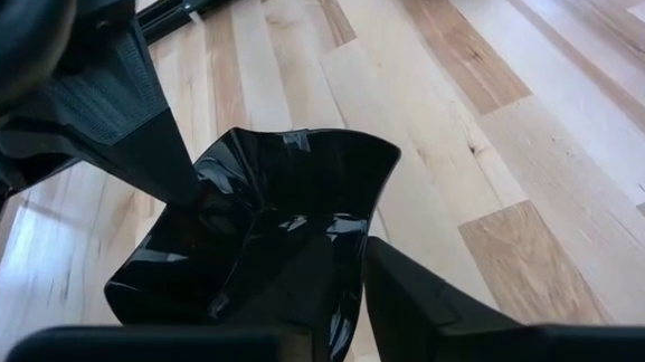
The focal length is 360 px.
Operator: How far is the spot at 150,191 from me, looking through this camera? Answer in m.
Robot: 0.142m.
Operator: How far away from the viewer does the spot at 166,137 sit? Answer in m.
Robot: 0.141m.
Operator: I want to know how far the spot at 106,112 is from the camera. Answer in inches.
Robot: 5.2in.
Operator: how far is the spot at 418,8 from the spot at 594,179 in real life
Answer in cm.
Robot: 22.7cm.
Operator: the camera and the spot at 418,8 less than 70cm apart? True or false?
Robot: True.
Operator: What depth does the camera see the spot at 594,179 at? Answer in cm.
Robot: 21.5cm.
